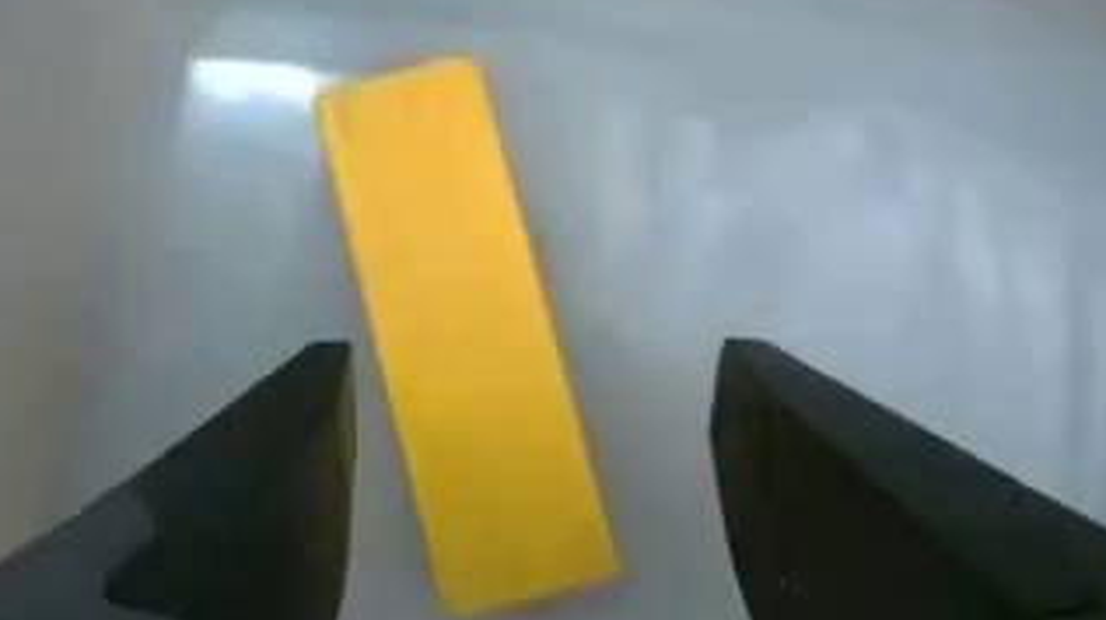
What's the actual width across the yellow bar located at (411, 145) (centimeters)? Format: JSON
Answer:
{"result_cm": 2.2}
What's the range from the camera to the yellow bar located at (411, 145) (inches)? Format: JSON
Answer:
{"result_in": 6.0}
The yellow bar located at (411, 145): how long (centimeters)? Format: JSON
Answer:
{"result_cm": 7.0}
